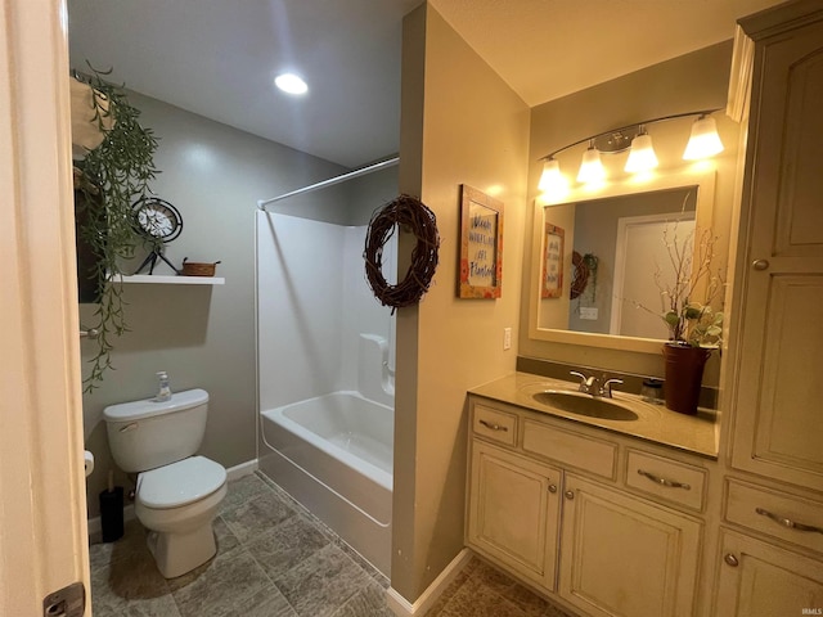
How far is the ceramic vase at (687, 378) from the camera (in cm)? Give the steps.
Endpoints: (689, 343), (673, 411)
True span: about 29.9 cm
Span in the image = sqrt((689 - 673)^2 + (411 - 343)^2) = 70 px
Focal length: about 340 px
Depth = focal length * true span / span in the image = 340 * 29.9 / 70 = 145.2 cm
